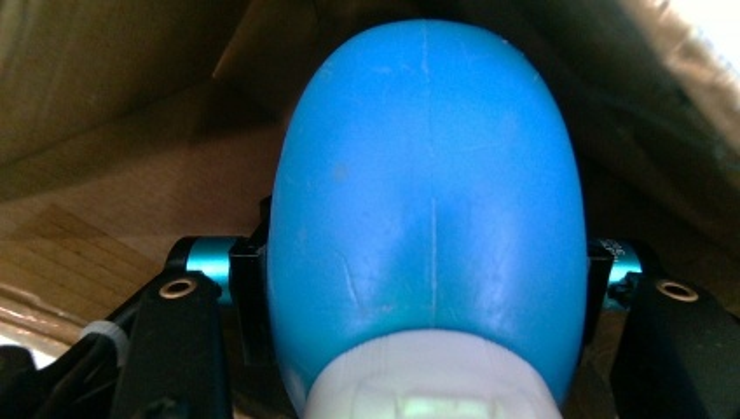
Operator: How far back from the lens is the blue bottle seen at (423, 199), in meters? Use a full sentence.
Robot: The depth of the blue bottle seen at (423, 199) is 0.064 m.
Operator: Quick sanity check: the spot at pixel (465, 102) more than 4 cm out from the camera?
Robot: yes
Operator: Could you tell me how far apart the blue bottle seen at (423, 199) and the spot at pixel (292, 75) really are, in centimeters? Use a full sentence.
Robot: As the crow flies, the blue bottle seen at (423, 199) to the spot at pixel (292, 75) is 15.2 cm.
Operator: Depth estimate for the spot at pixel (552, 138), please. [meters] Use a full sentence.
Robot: The depth of the spot at pixel (552, 138) is 0.070 m.
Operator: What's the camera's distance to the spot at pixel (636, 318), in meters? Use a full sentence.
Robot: The spot at pixel (636, 318) sits 0.070 m from the camera.
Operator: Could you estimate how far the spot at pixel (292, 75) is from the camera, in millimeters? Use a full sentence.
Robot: The spot at pixel (292, 75) sits 192 mm from the camera.
